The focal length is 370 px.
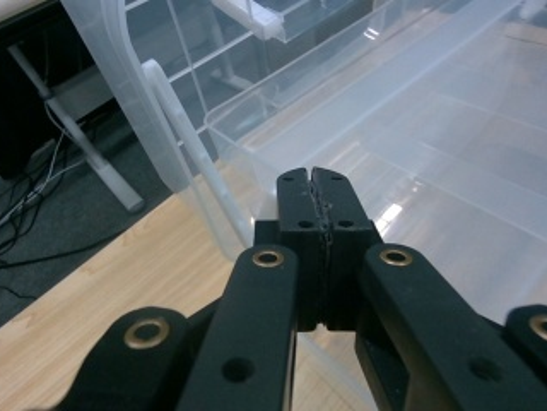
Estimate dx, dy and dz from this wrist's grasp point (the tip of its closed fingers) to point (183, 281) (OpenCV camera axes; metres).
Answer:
(-0.101, 0.073, 0.258)

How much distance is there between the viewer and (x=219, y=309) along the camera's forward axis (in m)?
0.06

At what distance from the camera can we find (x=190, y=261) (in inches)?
15.12

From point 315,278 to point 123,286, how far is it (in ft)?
1.12

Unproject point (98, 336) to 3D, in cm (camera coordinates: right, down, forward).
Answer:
(-16.4, 12.3, 35.1)

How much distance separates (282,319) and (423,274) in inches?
1.16

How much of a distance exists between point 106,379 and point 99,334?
346 mm

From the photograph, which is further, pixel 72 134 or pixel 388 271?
pixel 72 134

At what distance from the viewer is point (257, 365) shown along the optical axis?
0.169 ft

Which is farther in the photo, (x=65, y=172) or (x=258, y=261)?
(x=65, y=172)

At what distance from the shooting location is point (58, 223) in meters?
1.49

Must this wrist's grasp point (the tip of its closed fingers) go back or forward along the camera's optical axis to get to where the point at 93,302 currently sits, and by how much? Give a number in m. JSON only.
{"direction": "forward", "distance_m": 0.267}

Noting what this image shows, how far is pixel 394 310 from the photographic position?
0.206ft

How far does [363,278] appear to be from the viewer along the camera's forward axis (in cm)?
7.8

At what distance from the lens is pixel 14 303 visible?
4.165ft

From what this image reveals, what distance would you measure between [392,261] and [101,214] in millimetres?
1556

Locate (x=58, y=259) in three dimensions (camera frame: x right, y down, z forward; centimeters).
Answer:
(-78.0, 19.6, 136.2)

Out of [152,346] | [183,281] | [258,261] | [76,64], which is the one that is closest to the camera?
[152,346]

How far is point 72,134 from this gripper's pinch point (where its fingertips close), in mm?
1611

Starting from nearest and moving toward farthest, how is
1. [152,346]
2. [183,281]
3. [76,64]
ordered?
[152,346], [183,281], [76,64]

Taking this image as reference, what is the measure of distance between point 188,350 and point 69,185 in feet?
5.92

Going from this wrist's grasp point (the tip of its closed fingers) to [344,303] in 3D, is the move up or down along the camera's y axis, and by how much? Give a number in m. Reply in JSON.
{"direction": "down", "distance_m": 0.022}

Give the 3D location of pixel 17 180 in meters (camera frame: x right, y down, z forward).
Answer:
(-1.185, -0.115, 1.739)

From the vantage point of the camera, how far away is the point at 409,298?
64 millimetres

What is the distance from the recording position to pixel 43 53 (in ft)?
5.06

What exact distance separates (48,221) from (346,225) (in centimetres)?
169.3

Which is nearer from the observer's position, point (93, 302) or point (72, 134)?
point (93, 302)
